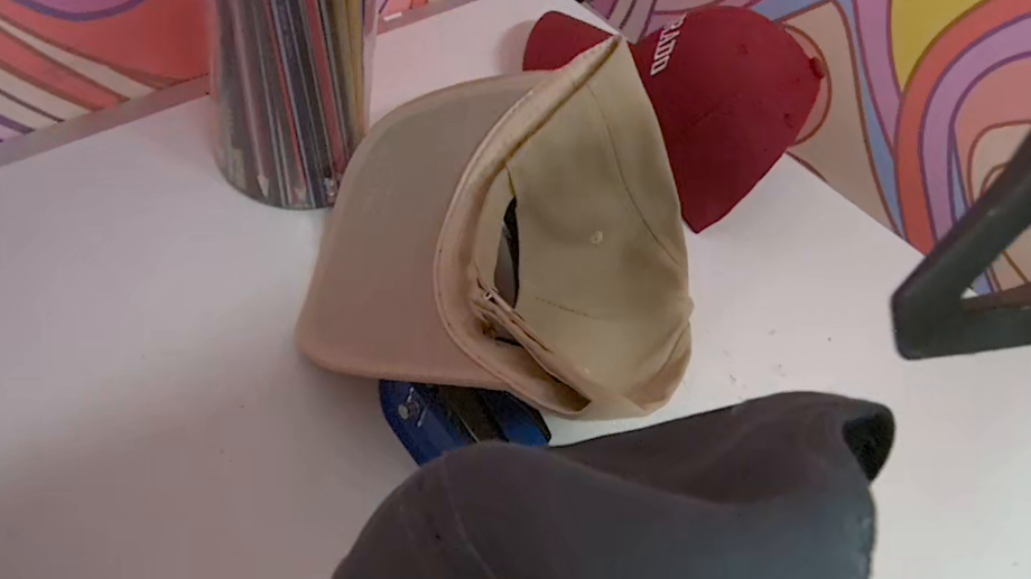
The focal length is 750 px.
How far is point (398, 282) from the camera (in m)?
0.393
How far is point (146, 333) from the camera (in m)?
0.375
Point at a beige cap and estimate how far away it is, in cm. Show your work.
Position in the image: (547, 145)
Edges: (344, 179), (683, 244)
Size in the image = √((683 − 344)² + (244 − 179)²) = 345 px
Actual size ≈ 20.1 cm
Distance = focal length × actual size / size in the image = 750 × 20.1 / 345 = 43.7 cm
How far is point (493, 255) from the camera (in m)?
0.395
